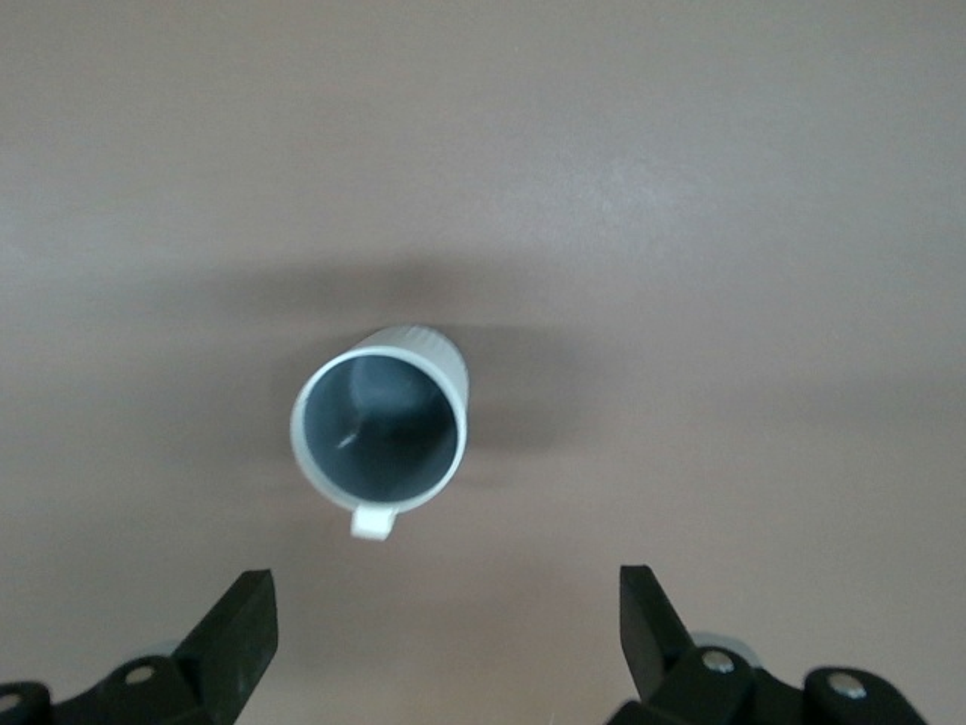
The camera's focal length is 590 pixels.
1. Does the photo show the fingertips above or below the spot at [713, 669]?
above
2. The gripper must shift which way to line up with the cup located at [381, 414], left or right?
left
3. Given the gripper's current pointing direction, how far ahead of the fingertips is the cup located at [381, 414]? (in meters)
0.22 meters
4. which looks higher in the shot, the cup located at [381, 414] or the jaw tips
the cup located at [381, 414]
